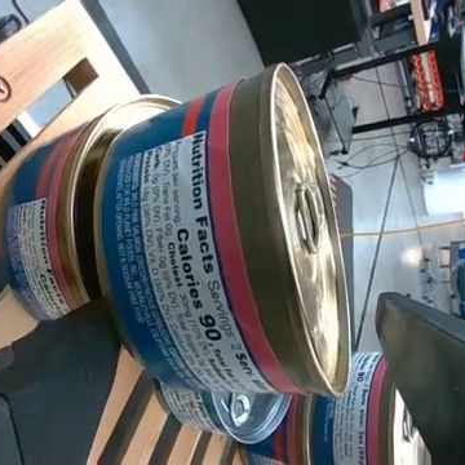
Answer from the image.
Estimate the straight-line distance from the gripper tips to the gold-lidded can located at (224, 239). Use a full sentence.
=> Measured at the fingertips, my distance to the gold-lidded can located at (224, 239) is 32 mm.
